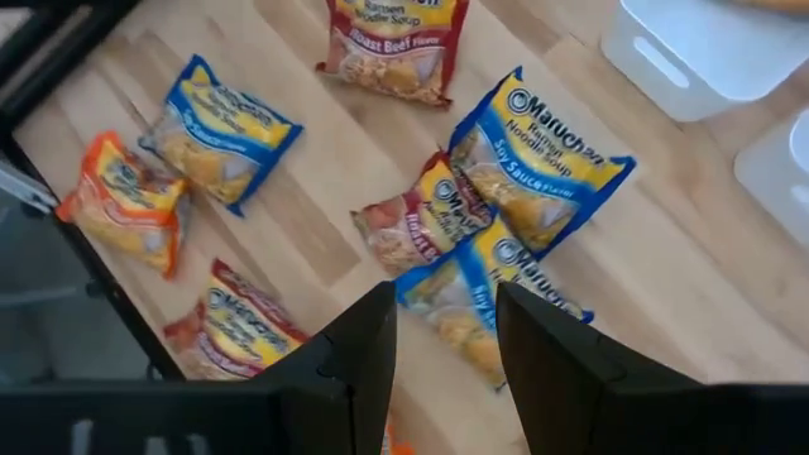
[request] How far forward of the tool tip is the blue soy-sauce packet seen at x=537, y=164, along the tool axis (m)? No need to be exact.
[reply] 0.25m more.
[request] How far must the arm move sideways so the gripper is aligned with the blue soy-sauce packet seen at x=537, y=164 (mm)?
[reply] Maybe 99mm to the right.
